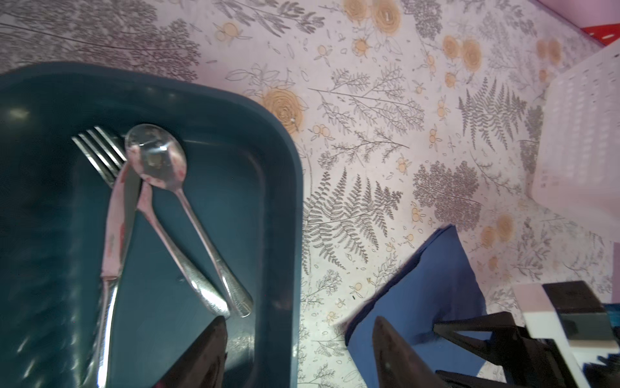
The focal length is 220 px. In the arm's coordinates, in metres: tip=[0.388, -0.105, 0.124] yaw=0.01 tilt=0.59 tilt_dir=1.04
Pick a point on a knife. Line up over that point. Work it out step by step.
Knife: at (115, 218)
Going straight down, the gripper lands at: (259, 266)
Error right in the picture ~ -0.108 m
Error up in the picture ~ 0.043 m
Picture right, in the arm's axes = (cos(yaw), sin(yaw)) = (cos(0.01), sin(0.01)) = (1.000, 0.010)
Picture up, in the arm's axes = (-sin(yaw), cos(yaw)) = (-0.010, 1.000)
Move = error right * picture right + error up * picture up = -0.108 * (1.000, 0.010) + 0.043 * (-0.010, 1.000) = (-0.108, 0.042) m
Target = tip + move = (0.388, -0.105) + (-0.108, 0.042) = (0.280, -0.063) m
Length of the move = sqrt((-0.108)**2 + 0.042**2) = 0.116 m
Lined up before the move (within 0.02 m)? 0.116 >= 0.02, so no
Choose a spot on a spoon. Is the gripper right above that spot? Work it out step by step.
Spoon: at (156, 156)
Going straight down, the gripper lands at: (259, 266)
Error right in the picture ~ -0.078 m
Error up in the picture ~ 0.086 m
Picture right, in the arm's axes = (cos(yaw), sin(yaw)) = (cos(0.01), sin(0.01)) = (1.000, 0.010)
Picture up, in the arm's axes = (-sin(yaw), cos(yaw)) = (-0.010, 1.000)
Move = error right * picture right + error up * picture up = -0.078 * (1.000, 0.010) + 0.086 * (-0.010, 1.000) = (-0.079, 0.085) m
Target = tip + move = (0.388, -0.105) + (-0.079, 0.085) = (0.309, -0.020) m
Length of the move = sqrt((-0.079)**2 + 0.085**2) = 0.116 m
Lined up (within 0.02 m)? 0.116 >= 0.02, so no
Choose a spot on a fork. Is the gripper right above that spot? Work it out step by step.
Fork: at (97, 151)
Going straight down, the gripper lands at: (259, 266)
Error right in the picture ~ -0.117 m
Error up in the picture ~ 0.088 m
Picture right, in the arm's axes = (cos(yaw), sin(yaw)) = (cos(0.01), sin(0.01)) = (1.000, 0.010)
Picture up, in the arm's axes = (-sin(yaw), cos(yaw)) = (-0.010, 1.000)
Move = error right * picture right + error up * picture up = -0.117 * (1.000, 0.010) + 0.088 * (-0.010, 1.000) = (-0.118, 0.087) m
Target = tip + move = (0.388, -0.105) + (-0.118, 0.087) = (0.270, -0.018) m
Length of the move = sqrt((-0.118)**2 + 0.087**2) = 0.147 m
Lined up (within 0.02 m)? 0.147 >= 0.02, so no
